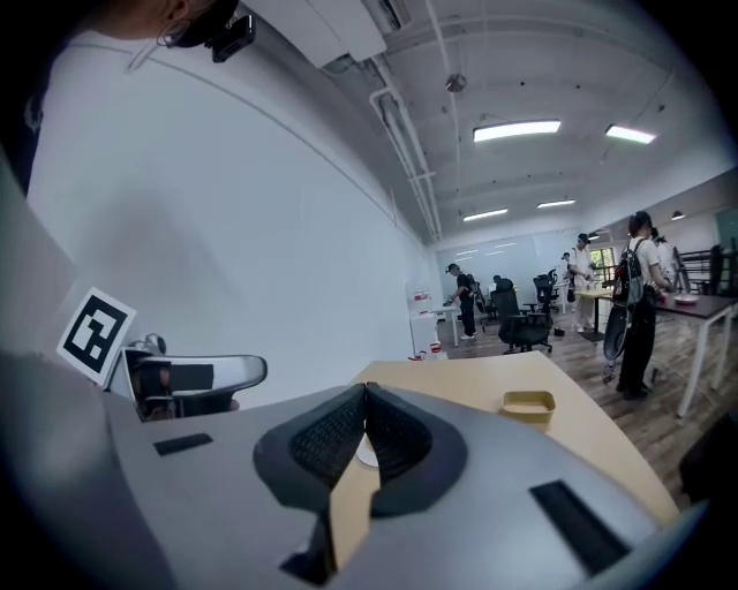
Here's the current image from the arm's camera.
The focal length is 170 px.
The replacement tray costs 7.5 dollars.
**What's the distance to the surface at (524, 214) from the camera position? Roughly is fine. Spell it out.**
three hundred sixty-six centimetres

**What is the depth value of the surface at (277, 206)? Roughly is fine. Spell it out.**
sixty centimetres

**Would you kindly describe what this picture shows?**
It is a wide-angle view from a gripper over a light-coloured table in a large white-walled room, with people standing near tables and chairs in the background.

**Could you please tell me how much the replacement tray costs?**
7.5 dollars

**Where along the depth axis is the point at (366, 455), counting from the camera? Roughly is fine. Spell it out.**
thirty-six centimetres

**What depth would a depth sensor at the camera report for the surface at (247, 239)? Roughly is fine. Spell it out.**
forty-eight centimetres

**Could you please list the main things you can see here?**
I can see a gripper, a light wooden table with a yellowish tray, a black-and-white square marker, office chairs, other tables, ceiling lights and several people.

